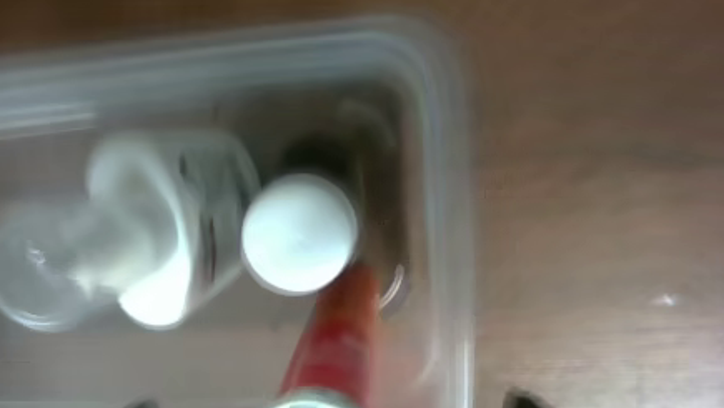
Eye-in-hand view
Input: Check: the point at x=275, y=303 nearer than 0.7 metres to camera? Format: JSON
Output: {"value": true}
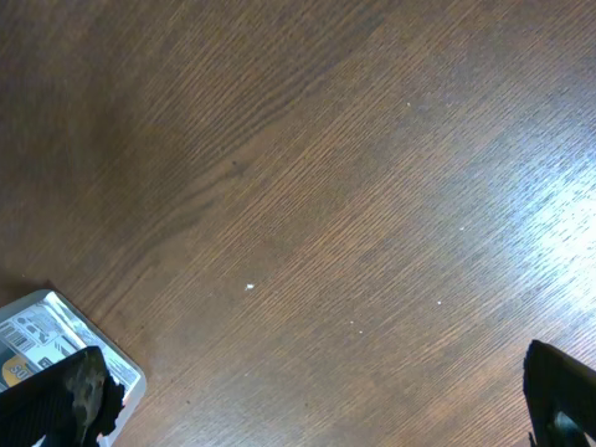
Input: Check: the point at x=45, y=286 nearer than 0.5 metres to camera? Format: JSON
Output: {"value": true}
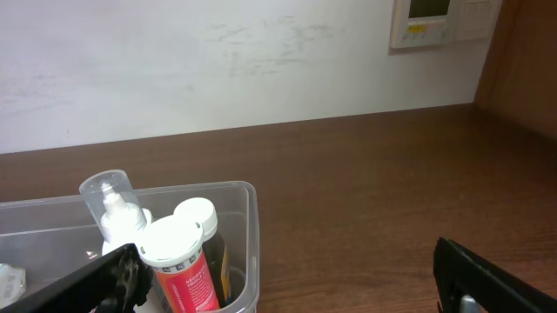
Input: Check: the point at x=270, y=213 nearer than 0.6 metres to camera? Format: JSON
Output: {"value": true}
